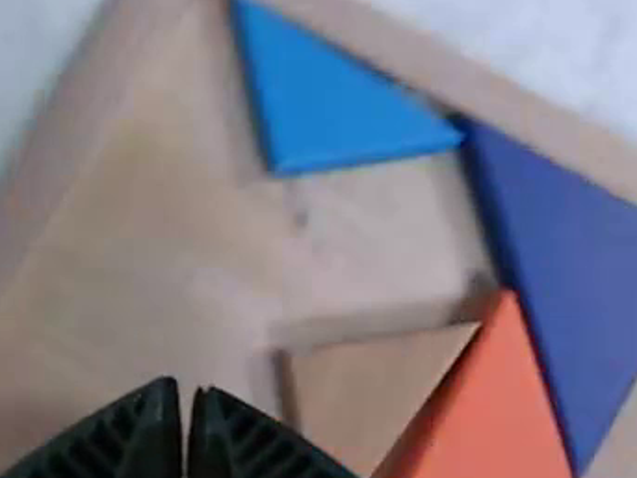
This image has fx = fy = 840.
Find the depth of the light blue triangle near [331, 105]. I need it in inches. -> 6.2in
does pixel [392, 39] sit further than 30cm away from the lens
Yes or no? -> No
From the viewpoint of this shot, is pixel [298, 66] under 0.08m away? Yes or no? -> No
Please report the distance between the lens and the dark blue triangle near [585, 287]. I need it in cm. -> 15.6cm
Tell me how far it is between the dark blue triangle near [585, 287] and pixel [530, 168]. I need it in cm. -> 2.3cm
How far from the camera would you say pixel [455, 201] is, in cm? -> 16.4cm
